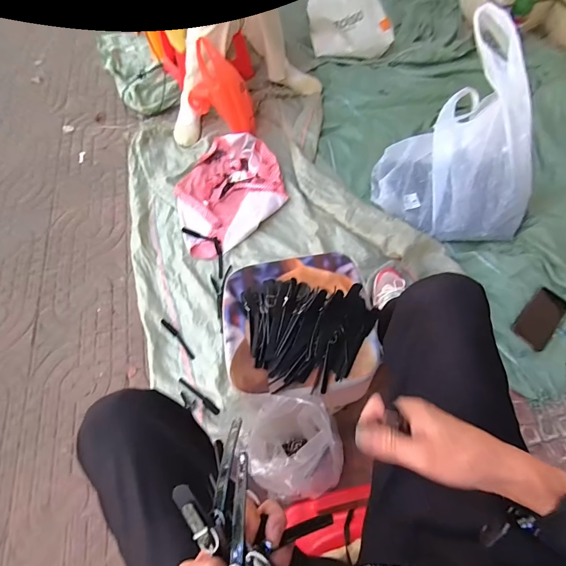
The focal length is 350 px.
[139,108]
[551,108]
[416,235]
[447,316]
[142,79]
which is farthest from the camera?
[142,79]

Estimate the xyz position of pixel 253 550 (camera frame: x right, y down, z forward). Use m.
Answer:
(-0.024, 0.213, 0.282)

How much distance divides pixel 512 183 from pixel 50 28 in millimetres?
2289

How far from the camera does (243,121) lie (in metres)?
1.229

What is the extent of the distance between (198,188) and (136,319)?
48.7cm

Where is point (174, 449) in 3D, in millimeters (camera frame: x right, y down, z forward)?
(-119, 183, 388)

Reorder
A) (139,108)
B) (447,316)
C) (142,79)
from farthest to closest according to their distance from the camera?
(142,79) > (139,108) > (447,316)

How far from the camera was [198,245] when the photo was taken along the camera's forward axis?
3.506ft

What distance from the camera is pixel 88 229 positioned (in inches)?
45.74

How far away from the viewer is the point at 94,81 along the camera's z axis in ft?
5.391

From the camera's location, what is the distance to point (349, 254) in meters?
1.004

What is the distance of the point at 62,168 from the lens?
1.341 meters

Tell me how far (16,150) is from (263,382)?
1500 mm

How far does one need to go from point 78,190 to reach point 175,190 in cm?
38.0

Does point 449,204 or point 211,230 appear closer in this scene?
point 449,204

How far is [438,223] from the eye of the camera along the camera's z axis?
98.1 centimetres

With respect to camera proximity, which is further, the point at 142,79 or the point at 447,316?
the point at 142,79

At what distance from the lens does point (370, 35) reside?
1.390 meters

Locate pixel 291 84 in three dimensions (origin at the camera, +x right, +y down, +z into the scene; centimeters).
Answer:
(3.6, -81.1, 144.6)

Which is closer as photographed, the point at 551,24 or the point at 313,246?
the point at 313,246

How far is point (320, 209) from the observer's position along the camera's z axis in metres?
1.084

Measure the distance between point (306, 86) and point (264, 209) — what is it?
68.9cm

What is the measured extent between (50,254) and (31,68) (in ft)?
4.128
